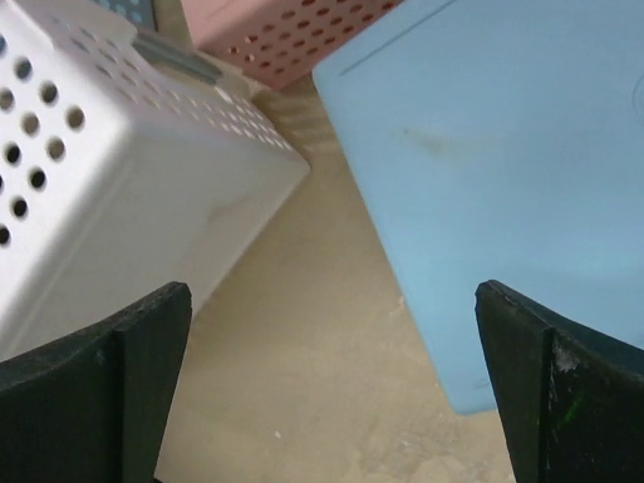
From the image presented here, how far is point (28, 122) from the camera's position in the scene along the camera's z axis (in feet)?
0.65

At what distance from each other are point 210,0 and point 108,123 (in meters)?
0.14

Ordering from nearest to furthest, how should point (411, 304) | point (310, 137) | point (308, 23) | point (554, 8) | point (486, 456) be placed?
point (554, 8) < point (411, 304) < point (308, 23) < point (486, 456) < point (310, 137)

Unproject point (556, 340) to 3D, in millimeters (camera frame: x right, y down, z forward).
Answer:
(46, 19, 94)

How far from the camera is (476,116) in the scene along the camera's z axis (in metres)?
0.21

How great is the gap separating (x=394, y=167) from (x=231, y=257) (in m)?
0.18

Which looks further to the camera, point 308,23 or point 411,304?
point 308,23

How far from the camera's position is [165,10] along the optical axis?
426mm

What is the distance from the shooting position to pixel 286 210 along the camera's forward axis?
1.228 feet

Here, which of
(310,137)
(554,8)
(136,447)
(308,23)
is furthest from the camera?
(310,137)

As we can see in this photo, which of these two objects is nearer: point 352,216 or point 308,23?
point 308,23

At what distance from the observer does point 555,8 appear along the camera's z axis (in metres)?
0.20

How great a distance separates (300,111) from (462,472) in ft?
0.89

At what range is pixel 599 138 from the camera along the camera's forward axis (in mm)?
191

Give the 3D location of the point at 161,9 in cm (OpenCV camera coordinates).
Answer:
(-14.0, -20.2, 42.7)

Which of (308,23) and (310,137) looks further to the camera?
(310,137)

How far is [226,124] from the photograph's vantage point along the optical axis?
0.885 feet

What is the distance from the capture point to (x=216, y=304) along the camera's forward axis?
0.42m

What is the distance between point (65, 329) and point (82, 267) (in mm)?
46

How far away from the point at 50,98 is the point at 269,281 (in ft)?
0.73

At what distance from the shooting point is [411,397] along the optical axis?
1.092ft

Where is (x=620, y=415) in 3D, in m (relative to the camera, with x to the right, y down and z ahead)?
(0.045, 0.026, 0.073)

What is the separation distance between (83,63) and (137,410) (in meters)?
0.14
